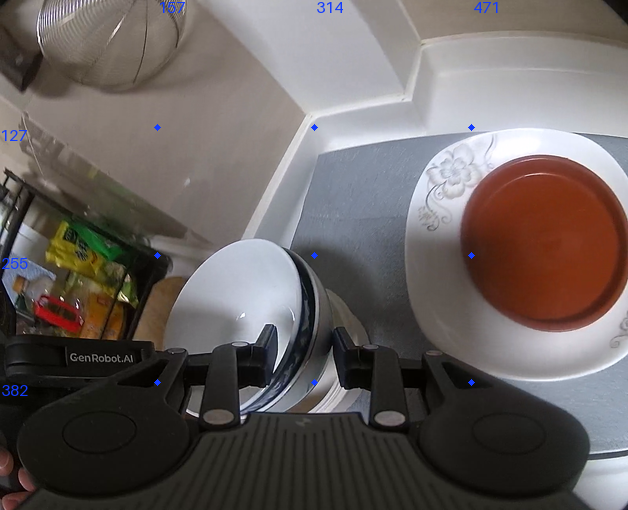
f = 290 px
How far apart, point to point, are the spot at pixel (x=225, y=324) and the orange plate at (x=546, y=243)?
25.7 cm
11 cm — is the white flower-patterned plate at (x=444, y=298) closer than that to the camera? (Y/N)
N
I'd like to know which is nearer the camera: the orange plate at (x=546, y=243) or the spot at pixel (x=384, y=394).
the spot at pixel (x=384, y=394)
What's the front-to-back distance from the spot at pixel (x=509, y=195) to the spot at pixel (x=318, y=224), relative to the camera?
12.4 cm
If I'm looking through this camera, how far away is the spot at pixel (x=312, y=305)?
14.3 cm
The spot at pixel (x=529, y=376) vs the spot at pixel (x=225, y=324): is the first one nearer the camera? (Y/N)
Y
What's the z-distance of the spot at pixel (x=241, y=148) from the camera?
30.9 cm
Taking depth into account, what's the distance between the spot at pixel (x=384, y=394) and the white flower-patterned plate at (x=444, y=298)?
15.8 cm
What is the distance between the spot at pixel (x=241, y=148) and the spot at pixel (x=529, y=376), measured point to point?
34.5 cm
